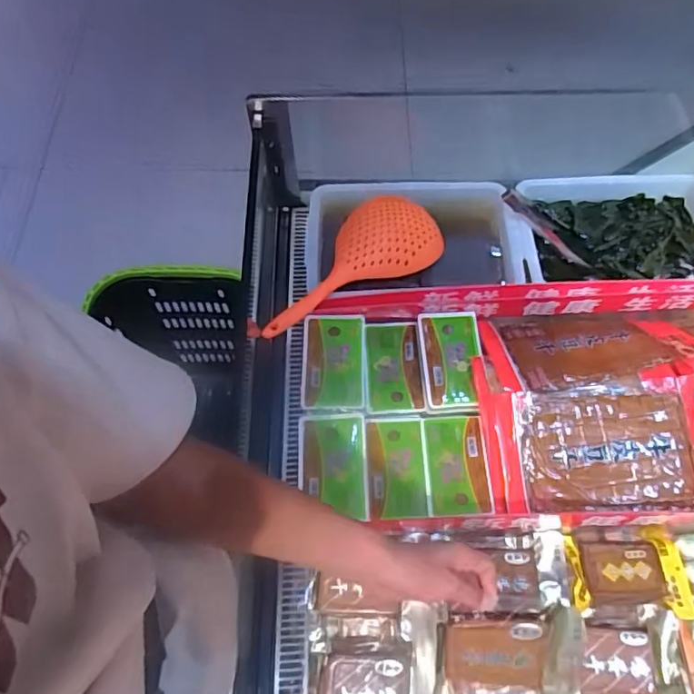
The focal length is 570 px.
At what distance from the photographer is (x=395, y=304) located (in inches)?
33.03

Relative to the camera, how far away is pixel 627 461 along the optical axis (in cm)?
72.6

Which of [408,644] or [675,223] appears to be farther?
[675,223]

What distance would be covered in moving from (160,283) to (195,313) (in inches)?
4.67

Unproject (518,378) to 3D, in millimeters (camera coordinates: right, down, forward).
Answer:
(246, 45, 795)

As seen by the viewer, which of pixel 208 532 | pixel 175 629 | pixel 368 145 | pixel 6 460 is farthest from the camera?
pixel 368 145

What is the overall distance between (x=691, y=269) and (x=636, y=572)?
524 millimetres

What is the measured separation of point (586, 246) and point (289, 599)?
0.72m

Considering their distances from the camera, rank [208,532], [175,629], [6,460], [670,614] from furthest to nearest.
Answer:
[670,614] > [208,532] > [175,629] > [6,460]

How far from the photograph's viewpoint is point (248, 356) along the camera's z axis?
5.000ft

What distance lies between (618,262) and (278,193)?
0.58 meters

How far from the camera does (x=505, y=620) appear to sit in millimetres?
547

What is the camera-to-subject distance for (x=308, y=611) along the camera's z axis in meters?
0.71

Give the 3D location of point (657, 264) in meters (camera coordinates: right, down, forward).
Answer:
(0.519, -0.138, 0.909)

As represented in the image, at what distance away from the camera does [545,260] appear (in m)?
0.94

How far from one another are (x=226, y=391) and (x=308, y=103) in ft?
2.99

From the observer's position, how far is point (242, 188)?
6.669 ft

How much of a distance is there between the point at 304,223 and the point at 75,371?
2.476 feet

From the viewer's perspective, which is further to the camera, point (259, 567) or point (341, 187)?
point (341, 187)

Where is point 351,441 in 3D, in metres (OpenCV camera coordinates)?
(0.007, 0.126, 0.767)

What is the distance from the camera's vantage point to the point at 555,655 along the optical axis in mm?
555

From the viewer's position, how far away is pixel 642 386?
760mm

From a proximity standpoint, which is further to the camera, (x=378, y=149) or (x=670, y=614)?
(x=378, y=149)
